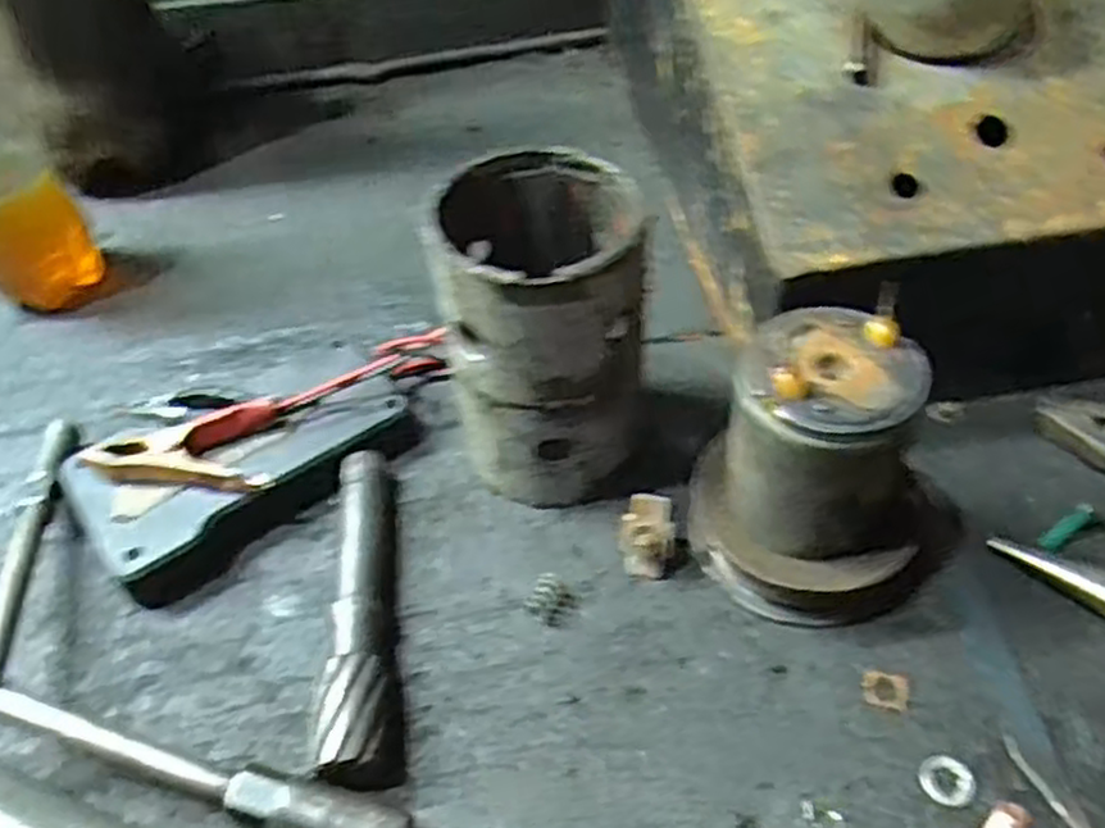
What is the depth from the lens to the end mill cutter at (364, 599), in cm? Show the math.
Edge pixels: (360, 451), (360, 790)
Physical size across the view ~ 11.1 cm
Apparent size = 790 - 451 = 339 px
Focal length ~ 920 px
Depth = focal length * physical size / apparent size = 920 * 11.1 / 339 = 30.1 cm
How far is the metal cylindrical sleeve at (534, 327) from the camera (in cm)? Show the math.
Edge pixels: (518, 148), (590, 497)
Physical size across the view ~ 12.2 cm
Apparent size = sqrt((590 - 518)**2 + (497 - 148)**2) = 356 px
Depth = focal length * physical size / apparent size = 920 * 12.2 / 356 = 31.5 cm
